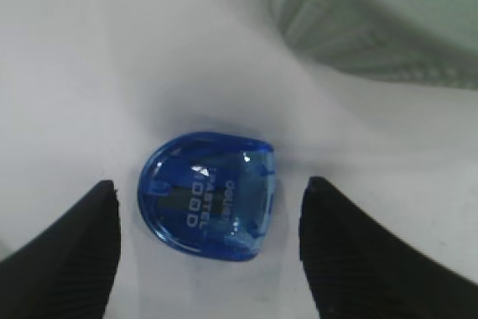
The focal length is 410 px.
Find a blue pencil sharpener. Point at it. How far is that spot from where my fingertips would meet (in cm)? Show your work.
Where the fingertips would meet: pixel (207, 190), depth ≈ 12.1 cm
Blue pencil sharpener: pixel (210, 196), depth ≈ 12.0 cm
Forward = object depth − fingertip depth = 12.0 − 12.1 = -0.1 cm
Right of the fingertips ≈ 0.1 cm
Down from the fingertips ≈ 0.2 cm
Distance = √(forward² + right² + down²) = √((-0.1)² + 0.1² + 0.2²) = 0.2 cm
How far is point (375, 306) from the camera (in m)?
0.070
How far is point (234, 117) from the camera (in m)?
0.139
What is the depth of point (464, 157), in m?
0.136
